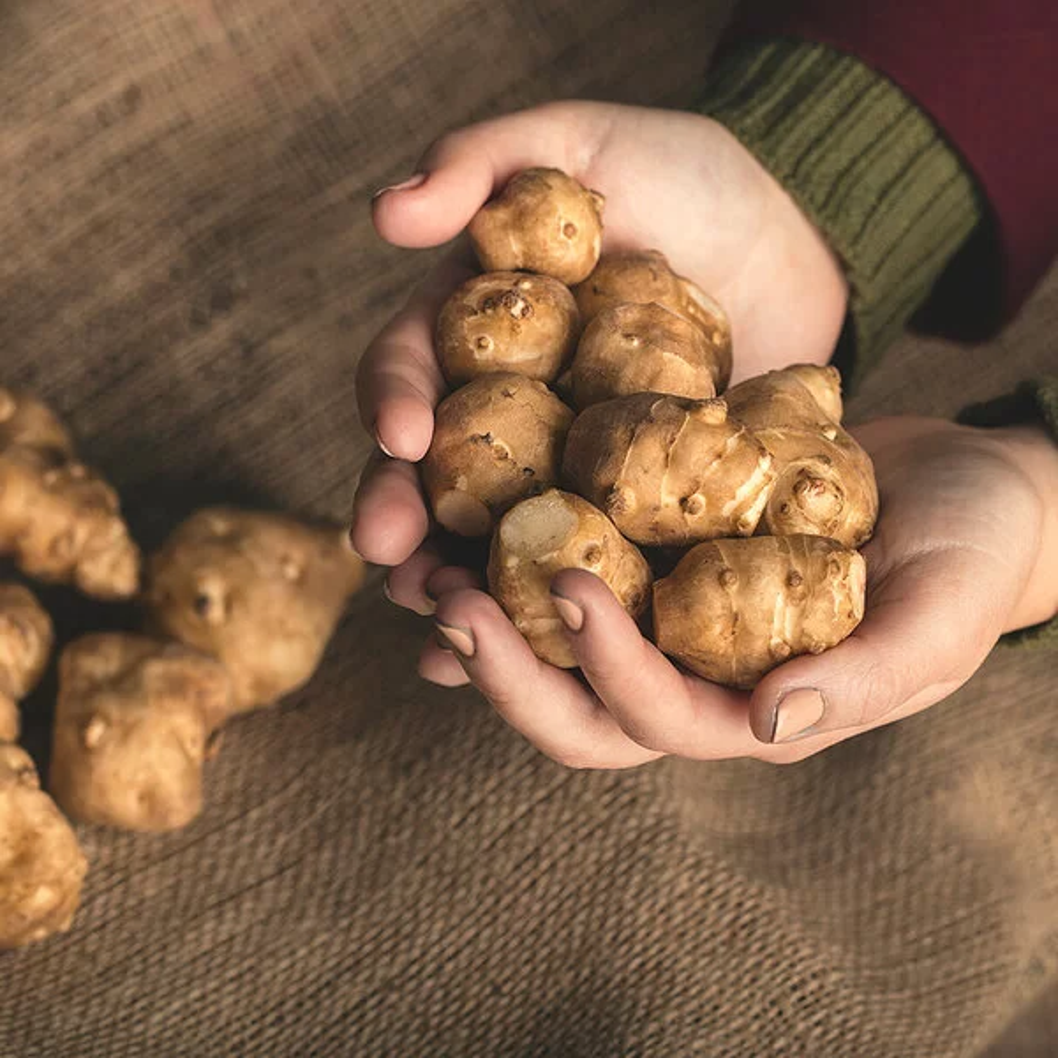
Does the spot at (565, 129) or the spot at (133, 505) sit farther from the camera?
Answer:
spot at (133, 505)
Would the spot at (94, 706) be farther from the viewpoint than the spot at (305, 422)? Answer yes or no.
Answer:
no
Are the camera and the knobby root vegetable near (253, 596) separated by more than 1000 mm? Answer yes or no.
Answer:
no
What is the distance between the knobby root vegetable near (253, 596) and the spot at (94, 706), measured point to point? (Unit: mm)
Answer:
60
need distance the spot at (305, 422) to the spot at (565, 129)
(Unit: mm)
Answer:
163
